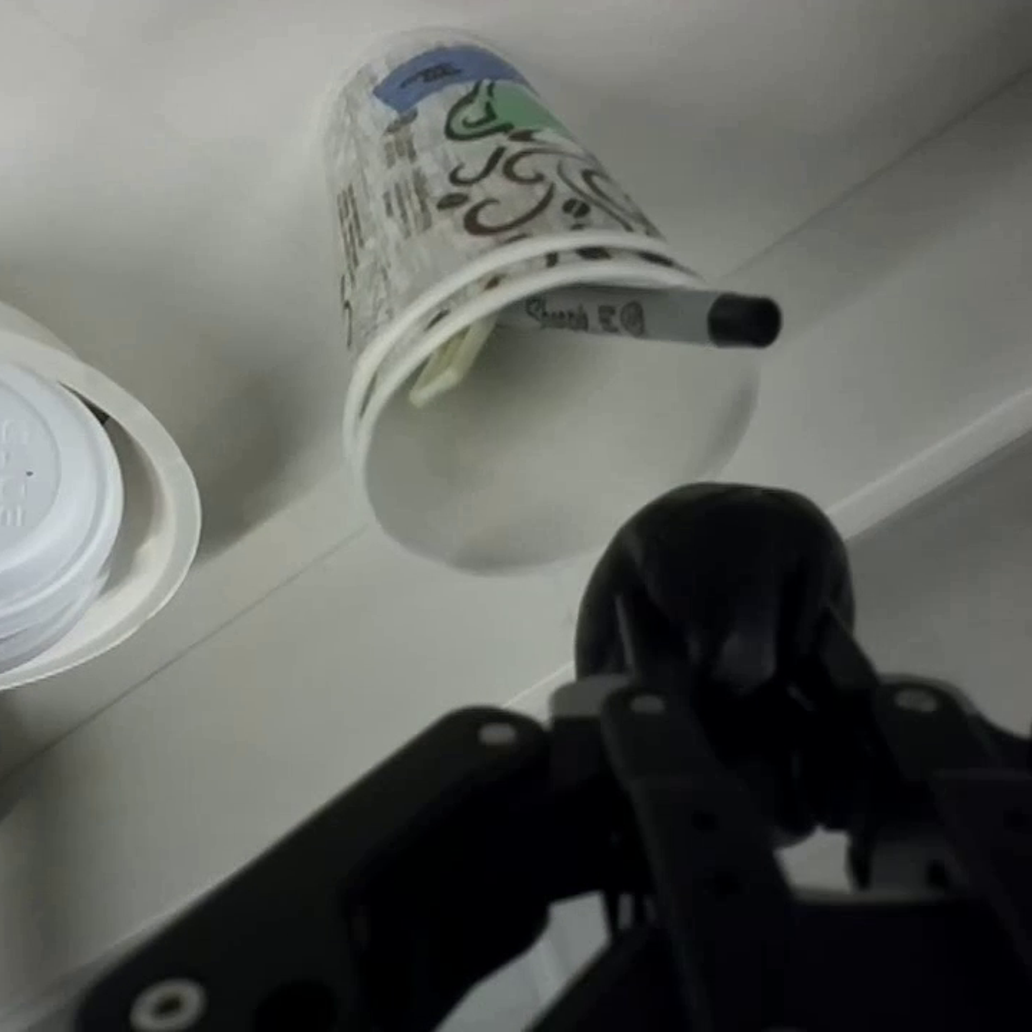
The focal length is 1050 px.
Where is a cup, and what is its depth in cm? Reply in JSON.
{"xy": [483, 209], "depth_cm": 21.2}
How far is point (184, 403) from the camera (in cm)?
35.2
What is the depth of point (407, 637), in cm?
44.6
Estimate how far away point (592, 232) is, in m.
0.201
